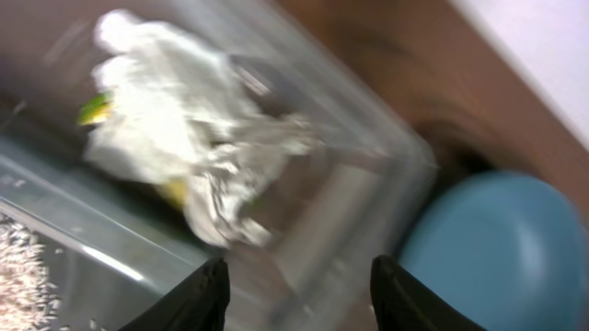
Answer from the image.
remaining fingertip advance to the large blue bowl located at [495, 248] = 6.6 in.
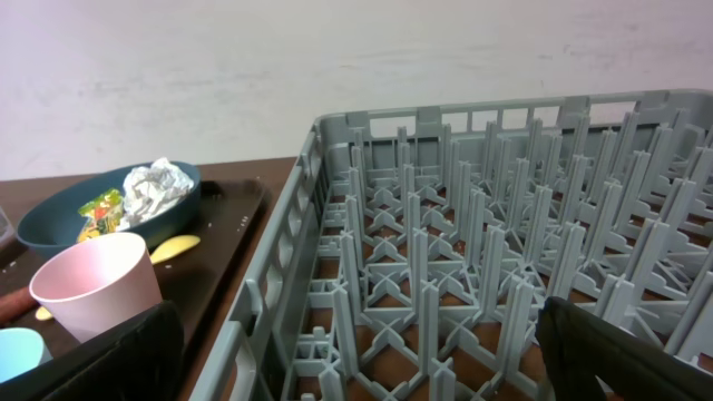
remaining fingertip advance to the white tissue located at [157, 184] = 14.0 in.
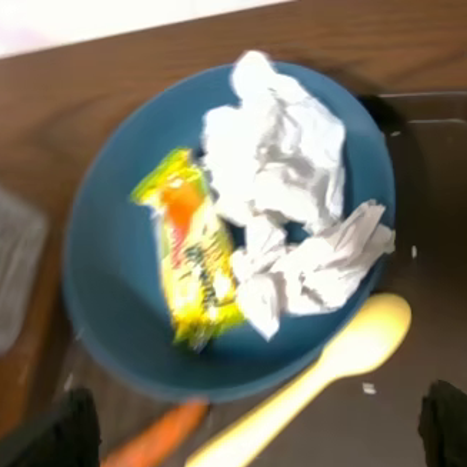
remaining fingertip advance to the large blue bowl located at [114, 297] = 7.2 in.
